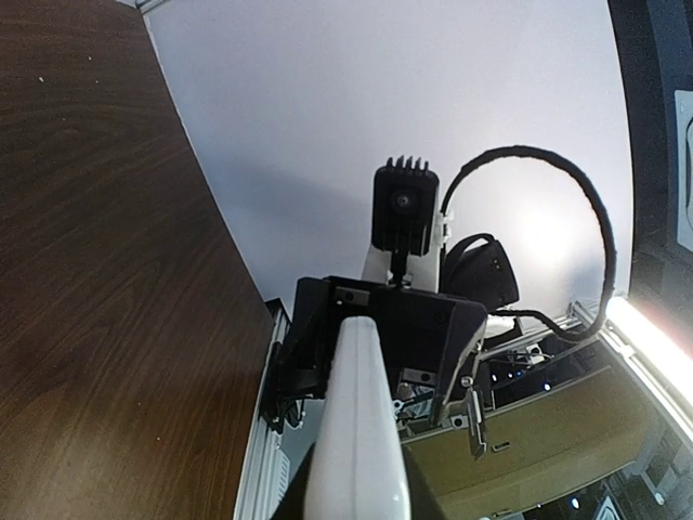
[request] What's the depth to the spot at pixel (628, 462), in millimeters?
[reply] approx. 2332 mm
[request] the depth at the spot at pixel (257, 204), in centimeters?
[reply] approx. 70 cm
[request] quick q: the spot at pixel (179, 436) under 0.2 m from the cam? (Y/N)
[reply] N
